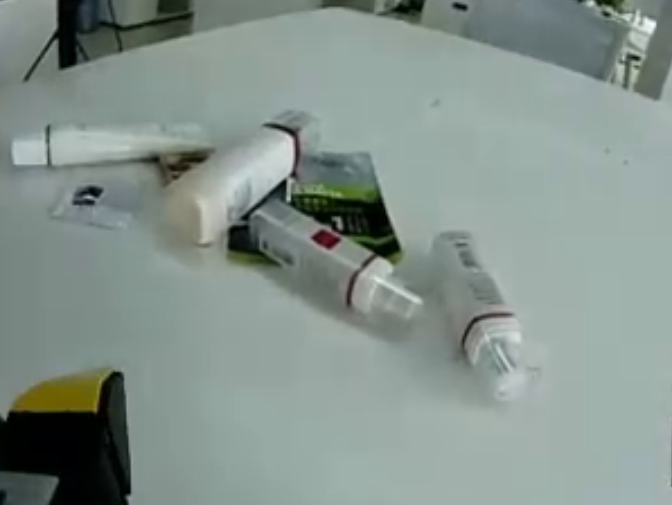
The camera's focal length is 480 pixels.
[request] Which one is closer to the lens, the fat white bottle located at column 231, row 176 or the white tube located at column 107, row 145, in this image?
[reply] The fat white bottle
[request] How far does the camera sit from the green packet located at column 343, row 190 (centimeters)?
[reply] 37.7 cm
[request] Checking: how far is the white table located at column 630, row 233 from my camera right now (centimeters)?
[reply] 38.7 cm
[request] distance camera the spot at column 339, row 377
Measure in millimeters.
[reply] 239 mm
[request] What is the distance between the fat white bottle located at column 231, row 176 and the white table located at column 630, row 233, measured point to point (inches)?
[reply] 14.0 in
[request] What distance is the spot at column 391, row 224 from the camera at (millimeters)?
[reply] 346 mm
